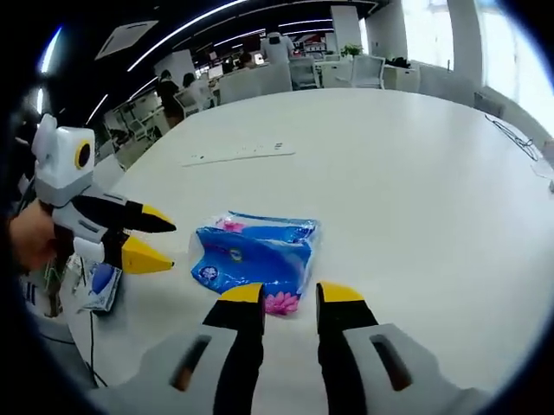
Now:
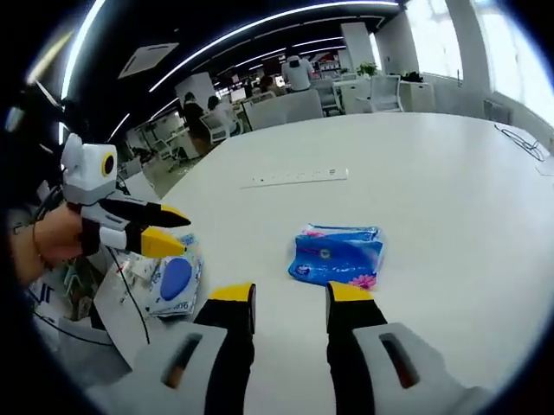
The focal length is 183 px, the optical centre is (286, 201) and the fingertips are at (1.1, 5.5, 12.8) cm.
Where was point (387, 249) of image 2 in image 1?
[319, 252]
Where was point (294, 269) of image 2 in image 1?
[200, 271]
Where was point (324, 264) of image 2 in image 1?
[235, 268]
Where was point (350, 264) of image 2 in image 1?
[267, 273]
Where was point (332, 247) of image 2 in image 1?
[244, 248]
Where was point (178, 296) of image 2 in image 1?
[102, 291]
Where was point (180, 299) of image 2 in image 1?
[101, 294]
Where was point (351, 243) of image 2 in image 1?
[268, 244]
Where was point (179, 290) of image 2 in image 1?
[103, 285]
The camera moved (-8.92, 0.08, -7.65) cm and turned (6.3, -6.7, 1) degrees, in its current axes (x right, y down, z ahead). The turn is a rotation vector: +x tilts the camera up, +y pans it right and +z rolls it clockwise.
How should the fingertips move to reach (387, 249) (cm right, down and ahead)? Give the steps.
In image 1: (319, 252)
Lens distortion: too large to triangulate
Depth by eye ≈ 24.6 cm
Right of the camera ≈ 15.6 cm
Down from the camera ≈ 7.5 cm
Offset = (right, down, depth) − fingertips = (15.6, 7.5, 24.6) − (1.1, 5.5, 12.8) = (14.5, 2.0, 11.8) cm
Between the fingers? no
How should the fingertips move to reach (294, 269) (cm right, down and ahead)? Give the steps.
In image 1: (200, 271)
Lens distortion: too large to triangulate
Depth by eye ≈ 26.1 cm
Right of the camera ≈ 1.2 cm
Down from the camera ≈ 10.2 cm
Offset = (right, down, depth) − fingertips = (1.2, 10.2, 26.1) − (1.1, 5.5, 12.8) = (0.1, 4.7, 13.3) cm
Between the fingers? no
